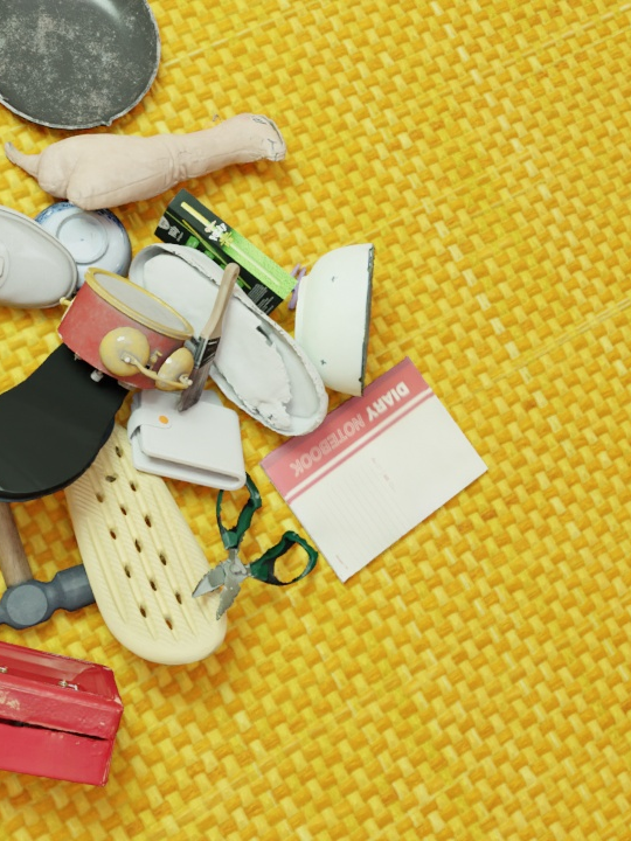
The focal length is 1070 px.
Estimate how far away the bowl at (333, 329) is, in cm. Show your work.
Edge pixels: (351, 244), (341, 393)
Actual size ≈ 15.1 cm
Size in the image = √((351 - 341)² + (393 - 244)²) = 149 px
Distance = focal length · actual size / size in the image = 1070 · 15.1 / 149 = 108.4 cm
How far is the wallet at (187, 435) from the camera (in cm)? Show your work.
Edge pixels: (128, 438), (241, 438)
Actual size ≈ 11.2 cm
Size in the image = 241 - 128 = 113 px
Distance = focal length · actual size / size in the image = 1070 · 11.2 / 113 = 106.1 cm
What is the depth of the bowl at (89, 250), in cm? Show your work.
Edge pixels: (34, 218), (126, 274)
Actual size ≈ 10.8 cm
Size in the image = √((126 - 34)² + (274 - 218)²) = 108 px
Distance = focal length · actual size / size in the image = 1070 · 10.8 / 108 = 107.0 cm
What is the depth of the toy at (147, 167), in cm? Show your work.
Edge pixels: (27, 174), (285, 142)
Actual size ≈ 26.9 cm
Size in the image = √((285 - 27)² + (174 - 142)²) = 260 px
Distance = focal length · actual size / size in the image = 1070 · 26.9 / 260 = 110.7 cm
